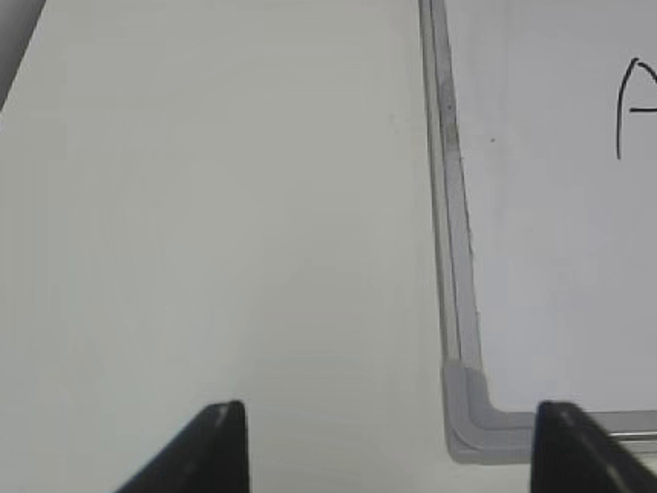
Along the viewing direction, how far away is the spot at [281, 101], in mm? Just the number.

555

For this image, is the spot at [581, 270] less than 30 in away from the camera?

Yes

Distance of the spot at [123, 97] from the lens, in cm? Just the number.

58.0

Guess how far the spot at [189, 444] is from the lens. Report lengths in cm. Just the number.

10.5

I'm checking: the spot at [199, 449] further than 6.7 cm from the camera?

Yes

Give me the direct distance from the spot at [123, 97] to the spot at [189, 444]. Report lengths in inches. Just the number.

20.2

